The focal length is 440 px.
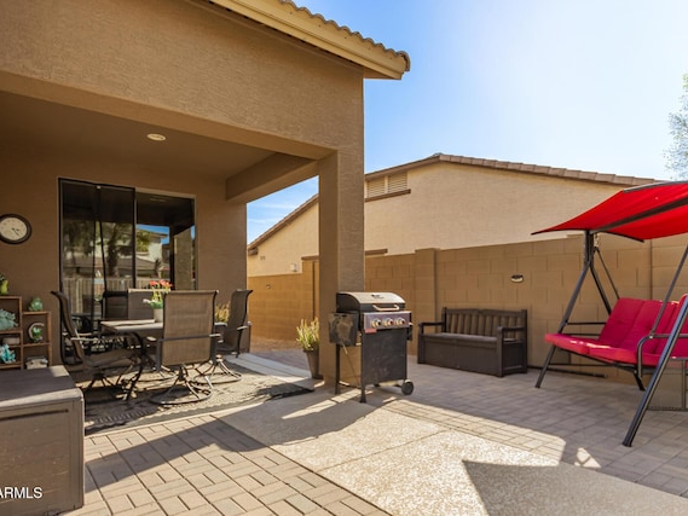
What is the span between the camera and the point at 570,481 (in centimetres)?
252

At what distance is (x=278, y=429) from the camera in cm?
345

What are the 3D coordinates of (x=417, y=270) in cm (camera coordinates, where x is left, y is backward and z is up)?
(-126, -740, -21)

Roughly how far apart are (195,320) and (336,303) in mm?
1473

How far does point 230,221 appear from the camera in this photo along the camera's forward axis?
26.6ft

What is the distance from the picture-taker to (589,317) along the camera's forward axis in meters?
5.46

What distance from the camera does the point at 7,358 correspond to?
218 inches

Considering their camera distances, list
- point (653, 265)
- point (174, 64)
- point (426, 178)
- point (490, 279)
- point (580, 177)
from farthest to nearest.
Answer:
point (426, 178)
point (580, 177)
point (490, 279)
point (653, 265)
point (174, 64)

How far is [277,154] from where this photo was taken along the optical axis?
6413mm

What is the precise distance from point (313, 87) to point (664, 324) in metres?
4.35

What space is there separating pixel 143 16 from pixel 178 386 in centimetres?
365

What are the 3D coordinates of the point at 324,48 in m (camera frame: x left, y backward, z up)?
(0.20, -4.54, 2.18)

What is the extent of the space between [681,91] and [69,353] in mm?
16606

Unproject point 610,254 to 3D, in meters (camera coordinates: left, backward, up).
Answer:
(-3.26, -5.34, 0.04)

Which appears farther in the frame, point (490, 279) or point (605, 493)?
point (490, 279)

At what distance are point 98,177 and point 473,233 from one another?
7.82m

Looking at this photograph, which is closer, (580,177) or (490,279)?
(490,279)

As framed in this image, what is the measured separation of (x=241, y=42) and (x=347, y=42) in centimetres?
114

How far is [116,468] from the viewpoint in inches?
108

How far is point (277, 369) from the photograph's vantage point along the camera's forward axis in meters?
5.98

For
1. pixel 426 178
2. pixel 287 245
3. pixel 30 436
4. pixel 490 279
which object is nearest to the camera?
pixel 30 436

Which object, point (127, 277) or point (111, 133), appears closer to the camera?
point (111, 133)

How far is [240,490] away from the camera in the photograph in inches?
96.9
